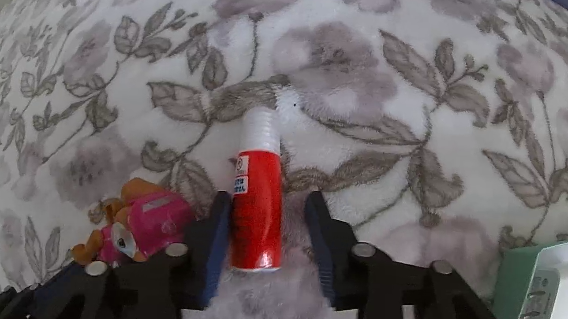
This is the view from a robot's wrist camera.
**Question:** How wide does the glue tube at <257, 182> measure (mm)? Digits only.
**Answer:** 20

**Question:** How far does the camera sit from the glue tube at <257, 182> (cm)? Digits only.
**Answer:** 11.3

